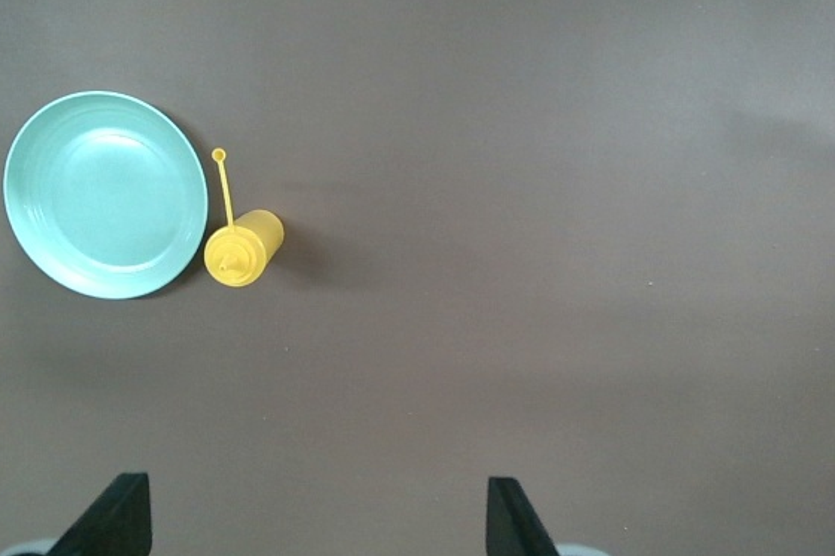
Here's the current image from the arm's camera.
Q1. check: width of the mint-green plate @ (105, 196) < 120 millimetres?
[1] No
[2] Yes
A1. [1]

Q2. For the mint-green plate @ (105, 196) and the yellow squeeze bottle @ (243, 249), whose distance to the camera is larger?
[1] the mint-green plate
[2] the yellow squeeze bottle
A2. [1]

